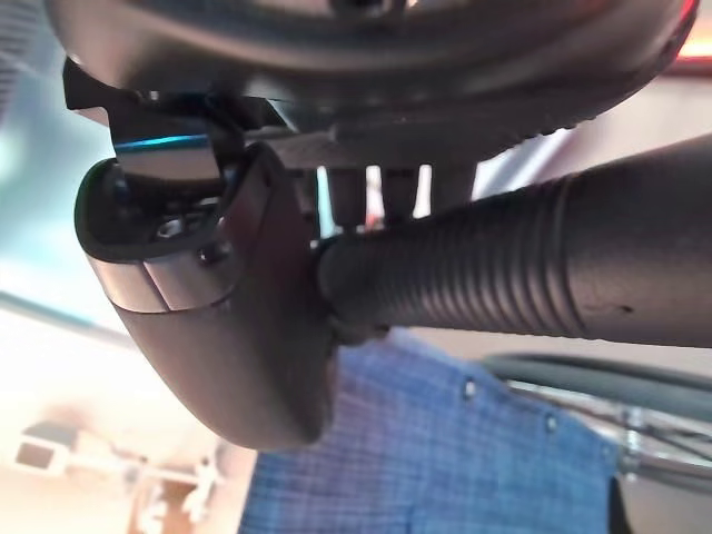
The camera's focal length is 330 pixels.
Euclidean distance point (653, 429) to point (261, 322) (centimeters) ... 40
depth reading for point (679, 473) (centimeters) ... 34
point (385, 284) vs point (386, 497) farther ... point (386, 497)
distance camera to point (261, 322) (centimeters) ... 6
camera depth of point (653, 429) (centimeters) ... 31
